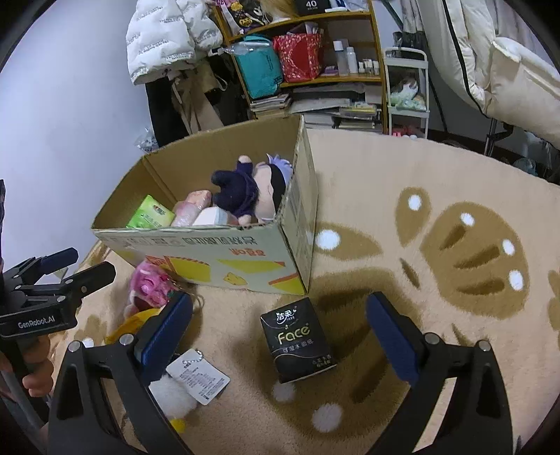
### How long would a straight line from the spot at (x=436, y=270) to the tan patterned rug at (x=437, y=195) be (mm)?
115 millimeters

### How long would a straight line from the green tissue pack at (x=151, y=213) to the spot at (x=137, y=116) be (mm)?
1152 millimeters

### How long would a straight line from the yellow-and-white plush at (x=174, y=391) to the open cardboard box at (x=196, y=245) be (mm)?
134 millimeters

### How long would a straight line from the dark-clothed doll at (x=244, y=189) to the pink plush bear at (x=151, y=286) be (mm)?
131 millimeters

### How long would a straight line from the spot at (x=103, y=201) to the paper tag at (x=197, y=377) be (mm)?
1225 millimeters

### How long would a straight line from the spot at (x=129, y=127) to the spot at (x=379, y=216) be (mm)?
1335 millimeters

